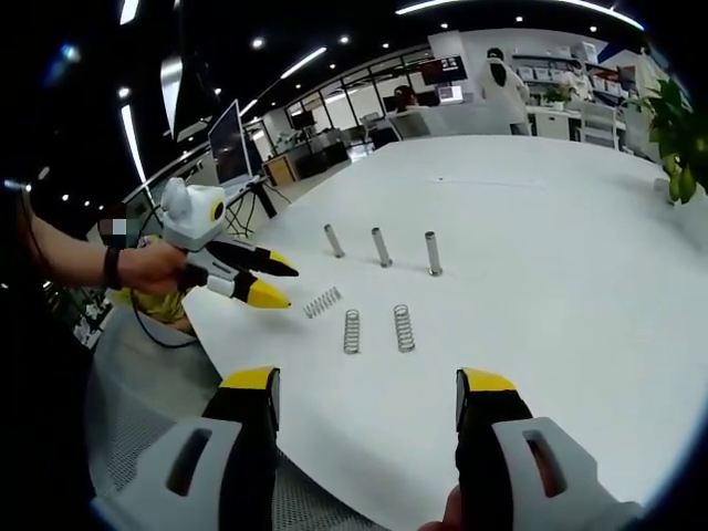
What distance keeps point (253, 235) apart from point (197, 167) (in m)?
5.696

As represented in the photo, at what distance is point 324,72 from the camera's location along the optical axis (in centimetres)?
421.1

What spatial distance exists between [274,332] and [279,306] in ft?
0.225

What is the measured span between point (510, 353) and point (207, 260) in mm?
328

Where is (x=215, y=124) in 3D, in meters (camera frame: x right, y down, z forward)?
(-0.511, -0.501, 0.568)

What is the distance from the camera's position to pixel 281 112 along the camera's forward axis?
4.846 meters

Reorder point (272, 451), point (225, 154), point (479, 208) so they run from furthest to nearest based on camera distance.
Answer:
point (225, 154) > point (479, 208) > point (272, 451)

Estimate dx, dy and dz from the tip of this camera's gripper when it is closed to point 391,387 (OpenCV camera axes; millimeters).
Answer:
(21, 45, 68)

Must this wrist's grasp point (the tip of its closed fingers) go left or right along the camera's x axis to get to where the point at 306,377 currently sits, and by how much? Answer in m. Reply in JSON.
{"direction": "left", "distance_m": 0.065}

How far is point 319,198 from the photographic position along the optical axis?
699 millimetres

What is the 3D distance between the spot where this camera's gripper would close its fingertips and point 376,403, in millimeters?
83

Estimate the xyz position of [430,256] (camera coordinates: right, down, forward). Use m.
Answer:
(0.079, -0.017, 0.270)

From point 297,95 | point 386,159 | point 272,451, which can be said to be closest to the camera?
point 272,451

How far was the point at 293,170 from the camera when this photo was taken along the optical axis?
4538 millimetres

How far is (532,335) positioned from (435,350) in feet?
0.329

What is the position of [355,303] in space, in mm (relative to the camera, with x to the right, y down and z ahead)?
(-10, 42, 294)

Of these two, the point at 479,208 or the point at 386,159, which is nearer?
the point at 479,208

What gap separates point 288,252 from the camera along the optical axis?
0.471 metres

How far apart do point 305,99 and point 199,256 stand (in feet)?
21.133

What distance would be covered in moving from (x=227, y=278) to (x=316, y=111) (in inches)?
248.30

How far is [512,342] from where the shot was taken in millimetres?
182

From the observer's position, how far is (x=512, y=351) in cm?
17.6

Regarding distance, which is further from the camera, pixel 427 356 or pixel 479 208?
pixel 479 208

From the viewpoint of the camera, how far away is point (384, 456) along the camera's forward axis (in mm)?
144

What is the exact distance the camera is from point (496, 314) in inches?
8.36

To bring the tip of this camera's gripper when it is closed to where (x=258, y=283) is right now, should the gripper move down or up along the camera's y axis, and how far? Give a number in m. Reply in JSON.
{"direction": "up", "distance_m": 0.046}

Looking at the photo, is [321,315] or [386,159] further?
[386,159]
